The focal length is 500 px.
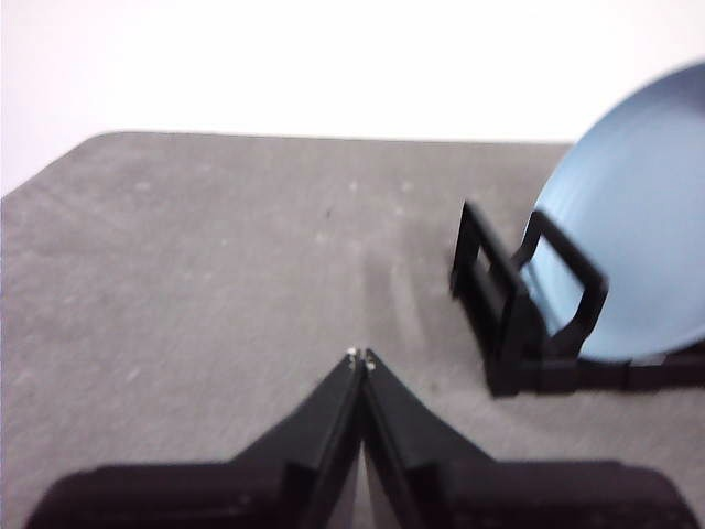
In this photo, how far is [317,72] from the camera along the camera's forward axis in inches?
28.19

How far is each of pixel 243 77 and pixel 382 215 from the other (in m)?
0.337

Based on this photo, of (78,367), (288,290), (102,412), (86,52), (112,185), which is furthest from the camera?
(86,52)

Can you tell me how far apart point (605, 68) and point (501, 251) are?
0.575m

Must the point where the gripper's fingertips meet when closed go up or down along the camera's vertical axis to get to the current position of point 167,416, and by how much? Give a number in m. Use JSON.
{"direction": "down", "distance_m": 0.058}

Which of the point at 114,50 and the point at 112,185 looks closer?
the point at 112,185

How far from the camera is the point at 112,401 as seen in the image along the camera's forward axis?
0.291m

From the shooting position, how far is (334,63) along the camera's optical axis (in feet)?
2.334

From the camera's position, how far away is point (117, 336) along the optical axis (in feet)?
1.114

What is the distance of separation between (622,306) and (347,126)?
0.526 metres

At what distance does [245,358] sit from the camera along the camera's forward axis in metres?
0.328

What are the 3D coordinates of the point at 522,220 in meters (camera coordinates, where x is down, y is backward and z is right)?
(-0.048, -0.546, 0.176)

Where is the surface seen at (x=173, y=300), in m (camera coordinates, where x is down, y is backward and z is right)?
(0.027, -0.379, -0.142)

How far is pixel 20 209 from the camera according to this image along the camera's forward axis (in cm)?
49.8

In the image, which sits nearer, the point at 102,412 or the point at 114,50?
the point at 102,412

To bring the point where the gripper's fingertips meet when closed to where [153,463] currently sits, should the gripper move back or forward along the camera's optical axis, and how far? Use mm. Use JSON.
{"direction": "forward", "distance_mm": 124}

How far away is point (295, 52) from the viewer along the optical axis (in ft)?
2.302

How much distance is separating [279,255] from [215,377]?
0.159 m

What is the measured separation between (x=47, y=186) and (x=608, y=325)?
566 mm

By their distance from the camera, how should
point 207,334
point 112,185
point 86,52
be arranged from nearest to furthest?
point 207,334, point 112,185, point 86,52

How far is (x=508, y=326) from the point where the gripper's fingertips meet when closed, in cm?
18.1

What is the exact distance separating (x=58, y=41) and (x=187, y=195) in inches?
13.30

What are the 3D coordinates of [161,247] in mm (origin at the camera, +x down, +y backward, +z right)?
(-16, -448, -178)

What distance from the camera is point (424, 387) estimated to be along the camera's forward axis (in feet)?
1.033

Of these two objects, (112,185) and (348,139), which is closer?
(112,185)

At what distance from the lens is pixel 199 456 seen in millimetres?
262

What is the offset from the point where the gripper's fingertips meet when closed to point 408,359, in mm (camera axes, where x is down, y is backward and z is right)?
(37, -204, 32)
